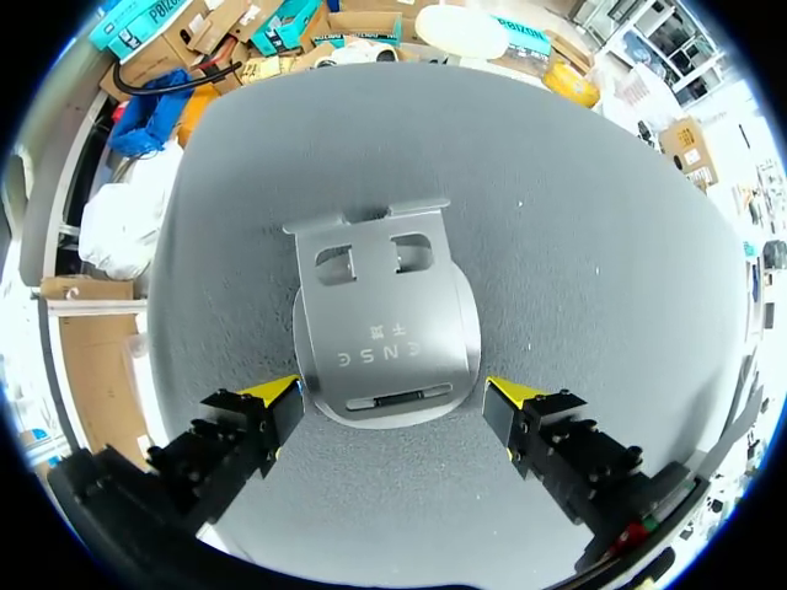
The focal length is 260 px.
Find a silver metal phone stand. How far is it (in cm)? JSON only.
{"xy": [387, 320], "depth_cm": 9.6}
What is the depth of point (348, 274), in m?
0.102
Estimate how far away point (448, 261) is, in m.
0.097
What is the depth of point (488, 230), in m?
0.116
